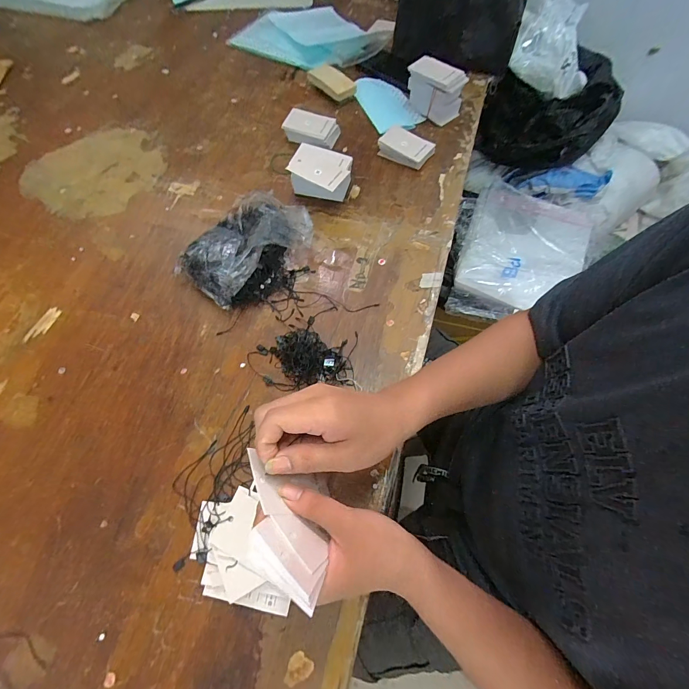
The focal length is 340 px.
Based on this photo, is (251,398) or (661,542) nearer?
(661,542)

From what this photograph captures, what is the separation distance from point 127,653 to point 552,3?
1.53 metres

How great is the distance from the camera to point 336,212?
20.47 inches

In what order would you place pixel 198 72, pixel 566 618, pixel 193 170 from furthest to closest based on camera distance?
pixel 198 72 > pixel 193 170 > pixel 566 618

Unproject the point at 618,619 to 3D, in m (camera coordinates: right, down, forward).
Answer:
(0.171, 0.171, 0.210)

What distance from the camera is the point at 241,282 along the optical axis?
1.295 feet

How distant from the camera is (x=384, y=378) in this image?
0.41m

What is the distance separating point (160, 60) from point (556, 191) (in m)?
1.08

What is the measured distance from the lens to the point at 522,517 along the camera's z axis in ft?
1.03

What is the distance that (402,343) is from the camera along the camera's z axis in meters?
0.42

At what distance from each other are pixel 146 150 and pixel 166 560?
0.63 metres

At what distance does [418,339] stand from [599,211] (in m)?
0.94

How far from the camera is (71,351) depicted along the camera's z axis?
1.393 feet

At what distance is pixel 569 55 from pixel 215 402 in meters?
1.25

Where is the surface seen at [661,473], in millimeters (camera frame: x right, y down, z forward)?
(189, 77, 202)

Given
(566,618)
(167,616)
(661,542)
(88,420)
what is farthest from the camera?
(88,420)

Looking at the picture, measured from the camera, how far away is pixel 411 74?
0.58m

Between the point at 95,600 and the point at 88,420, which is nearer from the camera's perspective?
the point at 95,600

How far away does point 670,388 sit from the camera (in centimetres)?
20.2

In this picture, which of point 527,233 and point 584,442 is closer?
point 584,442

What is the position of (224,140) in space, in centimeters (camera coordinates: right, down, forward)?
(-21.4, -36.4, 60.1)

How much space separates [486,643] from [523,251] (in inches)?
35.65

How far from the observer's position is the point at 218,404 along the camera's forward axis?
39.5 centimetres
